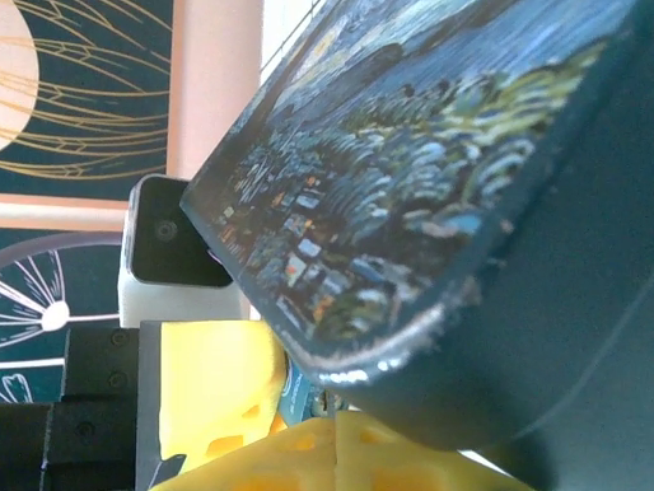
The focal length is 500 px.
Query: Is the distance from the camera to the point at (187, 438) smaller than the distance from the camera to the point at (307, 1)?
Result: Yes
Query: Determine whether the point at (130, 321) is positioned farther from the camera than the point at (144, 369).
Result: Yes
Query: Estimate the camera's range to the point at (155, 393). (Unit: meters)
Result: 0.128 metres.
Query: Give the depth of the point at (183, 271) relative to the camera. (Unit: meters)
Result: 0.198 metres or so.
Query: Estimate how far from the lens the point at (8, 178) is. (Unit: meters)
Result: I'd estimate 0.630 metres.
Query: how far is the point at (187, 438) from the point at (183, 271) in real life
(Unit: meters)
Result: I get 0.093 metres.
